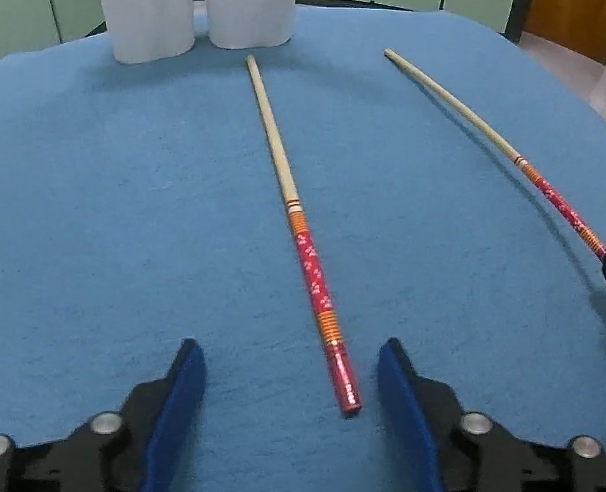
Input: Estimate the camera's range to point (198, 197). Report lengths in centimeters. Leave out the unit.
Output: 17
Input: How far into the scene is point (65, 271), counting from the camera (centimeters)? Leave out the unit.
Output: 14
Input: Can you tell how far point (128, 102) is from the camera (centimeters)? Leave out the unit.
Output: 22
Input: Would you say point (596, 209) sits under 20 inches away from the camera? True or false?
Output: True.
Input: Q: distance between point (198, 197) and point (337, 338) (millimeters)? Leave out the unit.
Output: 89
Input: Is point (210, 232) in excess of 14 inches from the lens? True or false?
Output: False.
